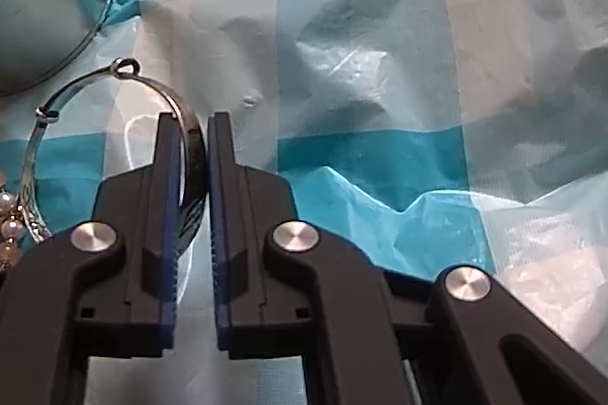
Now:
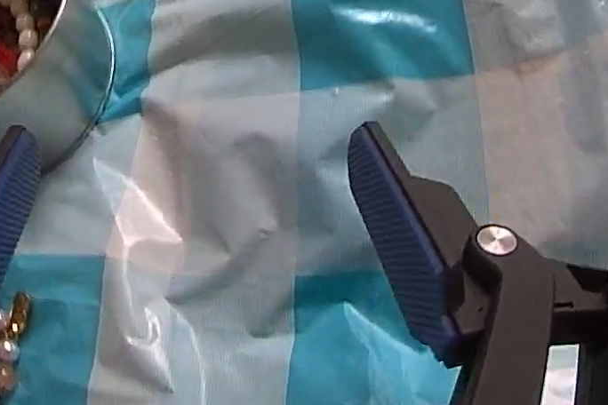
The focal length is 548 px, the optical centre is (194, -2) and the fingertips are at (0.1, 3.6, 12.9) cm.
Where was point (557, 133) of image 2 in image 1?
[517, 4]
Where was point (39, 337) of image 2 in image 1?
[43, 213]
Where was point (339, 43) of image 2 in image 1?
out of view
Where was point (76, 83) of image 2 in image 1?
out of view
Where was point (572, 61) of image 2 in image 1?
out of view
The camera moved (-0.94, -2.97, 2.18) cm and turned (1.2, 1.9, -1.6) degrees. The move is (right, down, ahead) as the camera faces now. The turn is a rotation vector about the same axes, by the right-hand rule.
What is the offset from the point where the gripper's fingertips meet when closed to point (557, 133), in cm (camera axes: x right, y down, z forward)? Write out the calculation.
Same point in image 1: (517, 4)
Lens distortion: too large to triangulate
Depth by eye ≈ 12.3 cm
Right of the camera ≈ 10.0 cm
Down from the camera ≈ 3.7 cm
Offset = (right, down, depth) - fingertips = (10.0, 3.7, 12.3) - (0.1, 3.6, 12.9) = (9.9, 0.1, -0.6) cm
Between the fingers? no
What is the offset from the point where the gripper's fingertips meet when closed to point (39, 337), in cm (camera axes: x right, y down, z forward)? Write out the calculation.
Same point in image 1: (43, 213)
Lens distortion: too large to triangulate
Depth by eye ≈ 12.9 cm
Right of the camera ≈ -4.4 cm
Down from the camera ≈ 9.6 cm
Offset = (right, down, depth) - fingertips = (-4.4, 9.6, 12.9) - (0.1, 3.6, 12.9) = (-4.5, 6.0, 0.0) cm
Between the fingers? no
